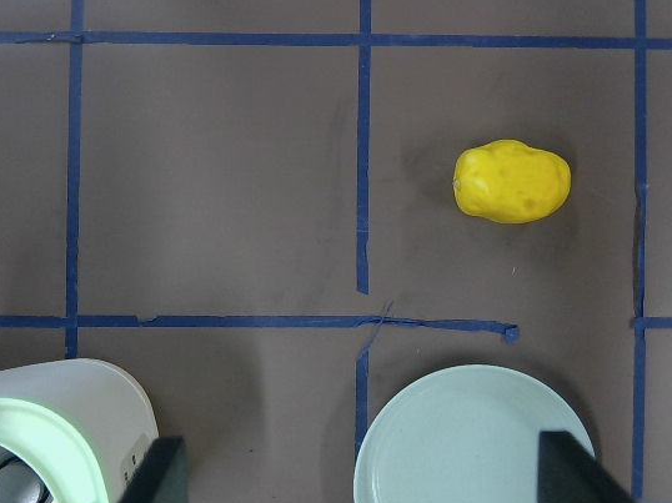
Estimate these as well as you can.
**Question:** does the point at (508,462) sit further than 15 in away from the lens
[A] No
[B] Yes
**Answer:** B

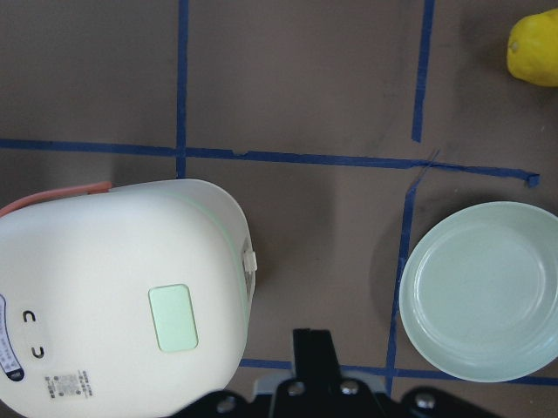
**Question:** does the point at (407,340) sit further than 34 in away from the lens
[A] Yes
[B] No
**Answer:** B

